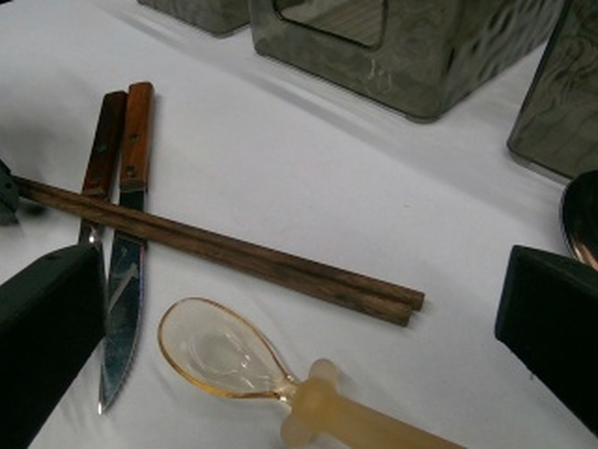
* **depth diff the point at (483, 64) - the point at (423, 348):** 8.5 cm.
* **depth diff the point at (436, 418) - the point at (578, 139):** -4.7 cm.
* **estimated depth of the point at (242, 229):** 18.0 cm.
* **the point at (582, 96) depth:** 16.4 cm.
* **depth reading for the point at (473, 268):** 16.0 cm.
